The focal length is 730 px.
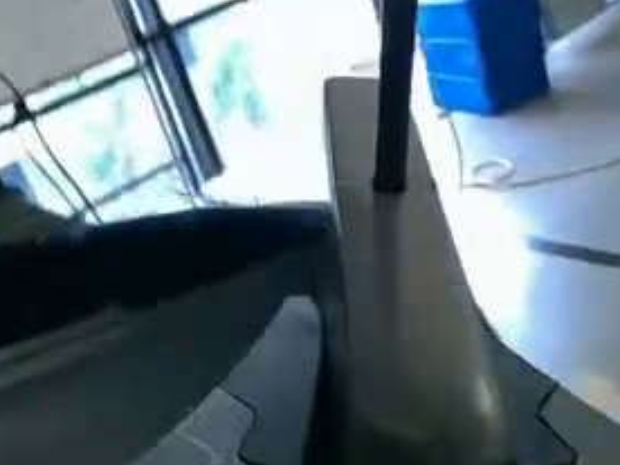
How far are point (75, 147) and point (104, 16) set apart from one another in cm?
60.0

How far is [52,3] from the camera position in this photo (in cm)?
305.7

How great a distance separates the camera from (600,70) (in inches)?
151.25

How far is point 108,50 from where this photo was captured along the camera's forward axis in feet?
10.647

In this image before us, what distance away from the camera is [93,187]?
3.395m

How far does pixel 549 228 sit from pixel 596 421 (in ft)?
8.836

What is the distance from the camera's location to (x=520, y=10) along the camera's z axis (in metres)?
3.596

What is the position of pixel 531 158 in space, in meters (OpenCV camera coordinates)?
(0.960, -0.324, 3.166)

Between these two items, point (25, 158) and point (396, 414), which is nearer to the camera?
point (396, 414)

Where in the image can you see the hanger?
[403, 340]

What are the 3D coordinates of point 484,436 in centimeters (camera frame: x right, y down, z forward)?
(1.6, 1.8, 6.6)

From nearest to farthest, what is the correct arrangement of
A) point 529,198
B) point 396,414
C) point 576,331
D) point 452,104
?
point 396,414 → point 576,331 → point 529,198 → point 452,104

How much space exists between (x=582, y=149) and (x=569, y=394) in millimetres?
3253

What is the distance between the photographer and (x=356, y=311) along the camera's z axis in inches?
3.10

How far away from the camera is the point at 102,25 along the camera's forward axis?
3203 millimetres

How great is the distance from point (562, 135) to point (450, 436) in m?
3.436

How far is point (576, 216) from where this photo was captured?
2639 mm

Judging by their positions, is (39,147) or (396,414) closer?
(396,414)
